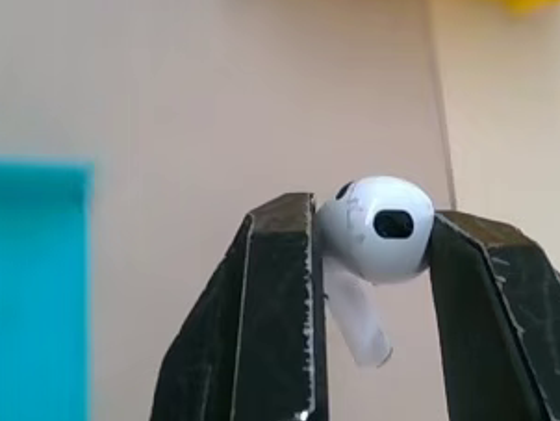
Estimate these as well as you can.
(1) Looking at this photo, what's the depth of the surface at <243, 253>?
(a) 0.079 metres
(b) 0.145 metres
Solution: a
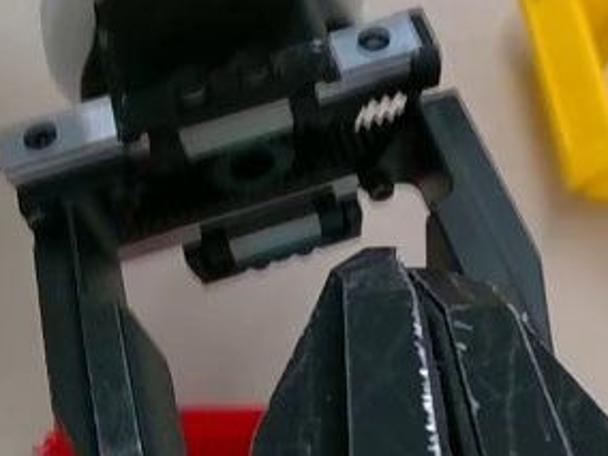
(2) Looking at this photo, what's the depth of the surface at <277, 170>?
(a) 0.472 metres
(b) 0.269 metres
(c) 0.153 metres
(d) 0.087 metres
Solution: c
